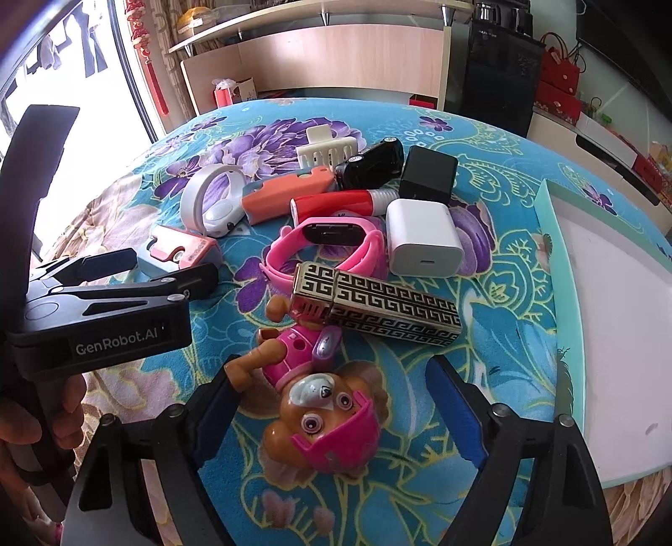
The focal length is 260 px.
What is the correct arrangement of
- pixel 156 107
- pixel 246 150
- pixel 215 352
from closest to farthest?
pixel 215 352
pixel 246 150
pixel 156 107

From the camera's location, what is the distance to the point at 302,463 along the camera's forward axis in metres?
0.075

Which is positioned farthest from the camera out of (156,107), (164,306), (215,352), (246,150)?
(156,107)

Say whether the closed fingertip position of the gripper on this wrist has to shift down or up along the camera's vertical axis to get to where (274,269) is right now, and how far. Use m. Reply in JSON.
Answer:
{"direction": "up", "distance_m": 0.047}

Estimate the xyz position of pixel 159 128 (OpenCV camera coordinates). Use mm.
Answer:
(-994, -907, 993)

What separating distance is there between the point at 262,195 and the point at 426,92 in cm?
133.0

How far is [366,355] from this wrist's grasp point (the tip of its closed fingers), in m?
0.017

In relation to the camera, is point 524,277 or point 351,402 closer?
point 351,402

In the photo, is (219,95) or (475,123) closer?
(475,123)

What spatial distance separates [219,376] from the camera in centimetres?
9.1

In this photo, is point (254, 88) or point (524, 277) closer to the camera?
point (524, 277)

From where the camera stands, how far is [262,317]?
0.134m

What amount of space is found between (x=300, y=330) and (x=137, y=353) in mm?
70

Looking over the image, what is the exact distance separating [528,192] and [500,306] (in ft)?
0.496

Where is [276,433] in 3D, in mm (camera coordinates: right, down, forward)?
(-20, 51, 79)

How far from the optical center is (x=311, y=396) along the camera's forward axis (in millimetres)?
80

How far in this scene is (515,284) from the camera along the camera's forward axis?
0.136 m

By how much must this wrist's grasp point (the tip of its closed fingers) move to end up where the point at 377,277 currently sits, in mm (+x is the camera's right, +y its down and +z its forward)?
(21, -42, 5)

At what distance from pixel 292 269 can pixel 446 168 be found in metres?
0.136

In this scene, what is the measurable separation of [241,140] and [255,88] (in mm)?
1493

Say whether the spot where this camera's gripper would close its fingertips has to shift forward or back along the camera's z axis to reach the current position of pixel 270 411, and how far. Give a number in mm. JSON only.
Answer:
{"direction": "back", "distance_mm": 23}

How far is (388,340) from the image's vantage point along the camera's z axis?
12.4 cm

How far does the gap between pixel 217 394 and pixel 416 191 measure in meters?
0.167

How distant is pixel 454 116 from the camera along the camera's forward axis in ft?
0.883

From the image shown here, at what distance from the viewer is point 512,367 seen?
10.7 cm

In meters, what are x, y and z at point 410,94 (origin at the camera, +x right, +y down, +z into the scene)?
(0.415, -1.062, 1.066)

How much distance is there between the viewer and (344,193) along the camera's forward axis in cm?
15.9
